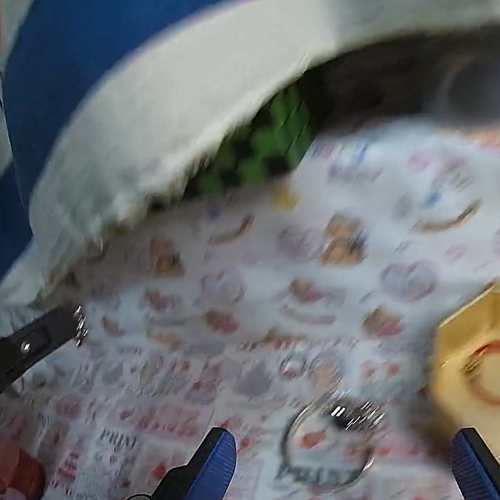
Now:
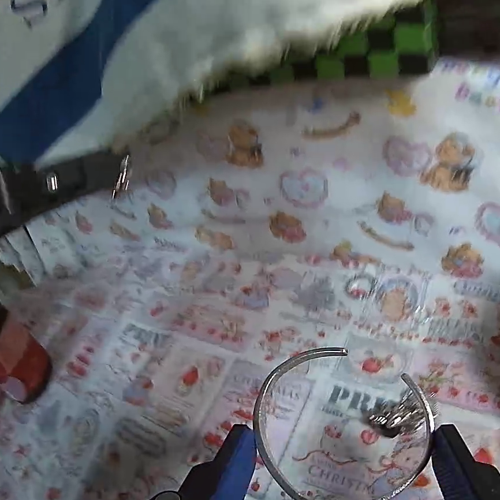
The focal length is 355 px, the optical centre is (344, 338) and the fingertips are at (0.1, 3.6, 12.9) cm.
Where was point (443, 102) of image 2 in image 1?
[318, 188]
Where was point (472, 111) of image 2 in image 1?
[347, 189]
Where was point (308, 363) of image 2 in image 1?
[255, 446]
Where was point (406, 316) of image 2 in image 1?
[335, 387]
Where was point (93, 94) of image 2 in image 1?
[28, 232]
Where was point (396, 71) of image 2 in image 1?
[265, 176]
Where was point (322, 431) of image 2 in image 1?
out of view
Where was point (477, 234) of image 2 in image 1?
[387, 295]
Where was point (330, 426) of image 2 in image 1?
out of view
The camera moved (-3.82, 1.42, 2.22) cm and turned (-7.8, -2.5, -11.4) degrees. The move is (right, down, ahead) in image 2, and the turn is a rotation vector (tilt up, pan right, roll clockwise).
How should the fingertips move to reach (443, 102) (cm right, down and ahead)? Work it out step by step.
Same point in image 1: (318, 188)
Lens distortion: too large to triangulate
Estimated depth ≈ 15.0 cm
Right of the camera ≈ 5.2 cm
Down from the camera ≈ -12.3 cm
From the fingertips = (right, down, depth) − fingertips = (5.2, -12.3, 15.0) − (0.1, 3.6, 12.9) = (5.1, -15.9, 2.1) cm
Would closing now pinch that exact spot? no
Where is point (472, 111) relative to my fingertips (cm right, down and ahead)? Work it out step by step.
Same point in image 1: (347, 189)
Lens distortion: too large to triangulate
Estimated depth ≈ 14.8 cm
Right of the camera ≈ 6.7 cm
Down from the camera ≈ -11.8 cm
From the fingertips = (right, down, depth) − fingertips = (6.7, -11.8, 14.8) − (0.1, 3.6, 12.9) = (6.6, -15.4, 1.9) cm
Would closing now pinch that exact spot? no
